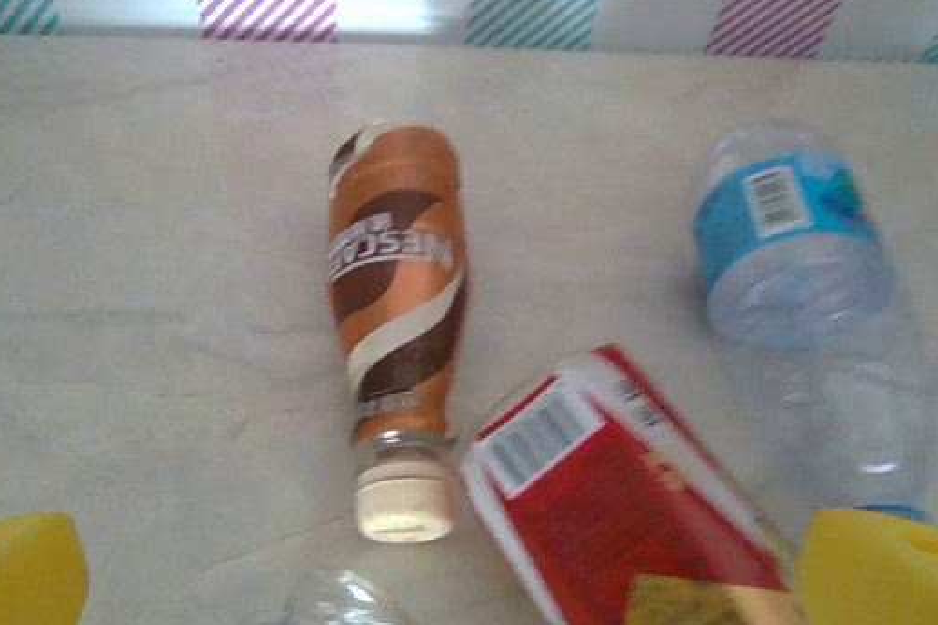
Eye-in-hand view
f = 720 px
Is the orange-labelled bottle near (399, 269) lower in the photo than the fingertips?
No.
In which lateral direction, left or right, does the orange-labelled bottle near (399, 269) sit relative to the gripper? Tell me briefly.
Left, as far as I can tell.
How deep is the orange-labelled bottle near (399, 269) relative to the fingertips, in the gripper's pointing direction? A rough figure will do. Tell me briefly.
7 inches more.
